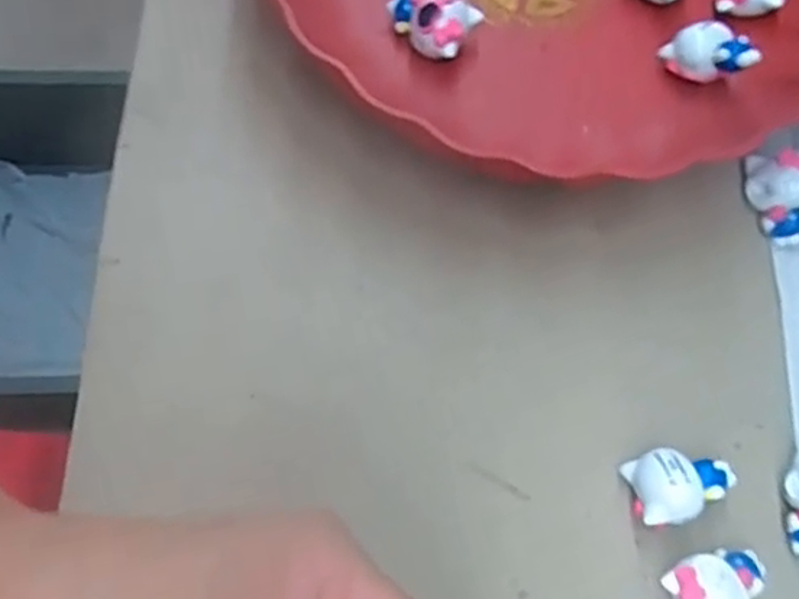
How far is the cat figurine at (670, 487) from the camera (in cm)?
30.5
